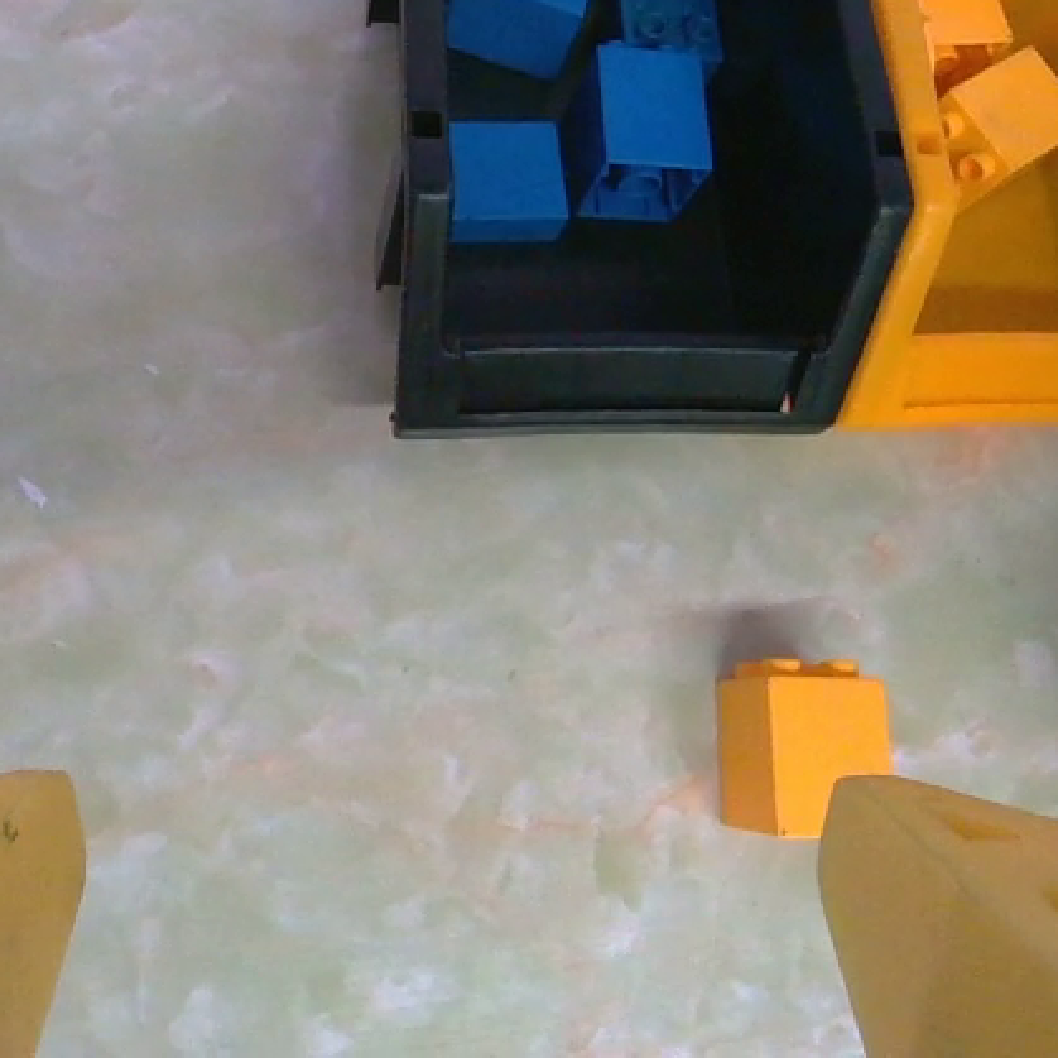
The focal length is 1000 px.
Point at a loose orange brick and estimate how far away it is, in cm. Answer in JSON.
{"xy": [801, 748], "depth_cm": 24.3}
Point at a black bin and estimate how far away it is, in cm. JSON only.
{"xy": [420, 225], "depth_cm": 21.7}
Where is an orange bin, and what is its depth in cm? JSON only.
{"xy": [1046, 364], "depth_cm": 27.1}
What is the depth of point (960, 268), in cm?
32.2
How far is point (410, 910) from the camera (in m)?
0.248
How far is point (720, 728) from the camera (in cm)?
27.1
